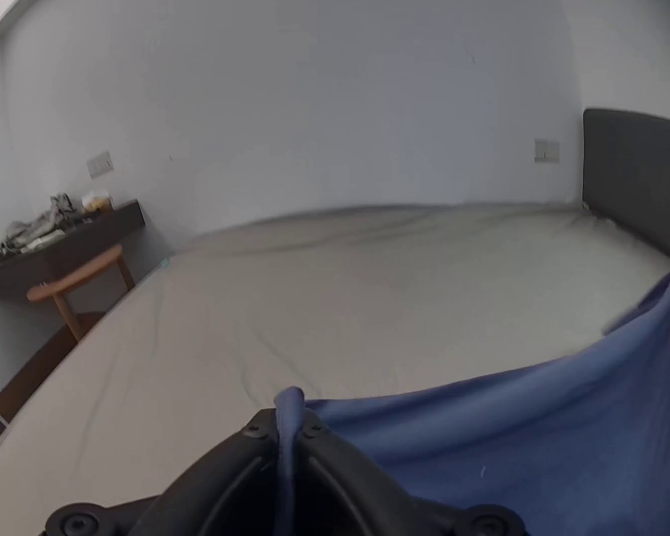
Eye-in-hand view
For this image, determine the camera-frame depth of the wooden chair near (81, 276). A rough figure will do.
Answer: The camera is 27 inches from the wooden chair near (81, 276).
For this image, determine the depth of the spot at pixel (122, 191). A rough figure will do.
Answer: The camera is 44 inches from the spot at pixel (122, 191).
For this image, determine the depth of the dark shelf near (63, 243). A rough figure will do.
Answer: The camera is 28 inches from the dark shelf near (63, 243).
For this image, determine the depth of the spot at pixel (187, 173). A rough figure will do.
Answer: The camera is 44 inches from the spot at pixel (187, 173).
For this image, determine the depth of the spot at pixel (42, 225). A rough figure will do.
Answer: The camera is 33 inches from the spot at pixel (42, 225).
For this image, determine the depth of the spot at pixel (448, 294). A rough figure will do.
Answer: The camera is 23 inches from the spot at pixel (448, 294).
